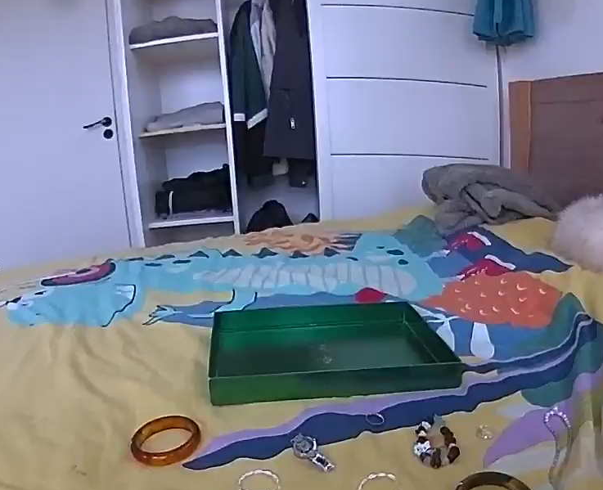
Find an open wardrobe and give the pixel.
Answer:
(217, 47)

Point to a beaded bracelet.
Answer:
[437,445]

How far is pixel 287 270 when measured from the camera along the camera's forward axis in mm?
1039

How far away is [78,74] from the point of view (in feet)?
7.589

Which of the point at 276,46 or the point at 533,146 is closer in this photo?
the point at 533,146

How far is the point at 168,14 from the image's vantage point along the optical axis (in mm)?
2232

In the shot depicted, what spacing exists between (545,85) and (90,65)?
2028mm

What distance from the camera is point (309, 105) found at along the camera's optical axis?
1894mm

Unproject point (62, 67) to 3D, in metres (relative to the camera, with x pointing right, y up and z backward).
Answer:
(-1.163, 0.991, -2.297)

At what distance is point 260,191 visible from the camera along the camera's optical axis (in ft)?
7.258

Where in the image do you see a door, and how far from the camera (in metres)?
(47, 104), 2.334 metres

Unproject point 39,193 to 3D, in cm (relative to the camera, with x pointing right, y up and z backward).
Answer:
(-135.7, 34.2, -242.9)

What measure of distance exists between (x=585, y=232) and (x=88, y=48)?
2.365 m

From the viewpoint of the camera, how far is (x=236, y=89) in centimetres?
194.3

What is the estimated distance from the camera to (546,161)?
149.4 cm

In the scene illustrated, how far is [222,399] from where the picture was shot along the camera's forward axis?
54.1 centimetres

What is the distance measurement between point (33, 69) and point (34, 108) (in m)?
0.221

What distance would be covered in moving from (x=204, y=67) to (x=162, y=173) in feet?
1.890

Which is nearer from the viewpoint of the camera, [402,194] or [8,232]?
[402,194]

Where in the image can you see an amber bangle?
[165,439]

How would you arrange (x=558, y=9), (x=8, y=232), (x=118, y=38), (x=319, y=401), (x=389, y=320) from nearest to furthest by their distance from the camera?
1. (x=319, y=401)
2. (x=389, y=320)
3. (x=558, y=9)
4. (x=118, y=38)
5. (x=8, y=232)

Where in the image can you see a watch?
[309,454]

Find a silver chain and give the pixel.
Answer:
(560, 474)
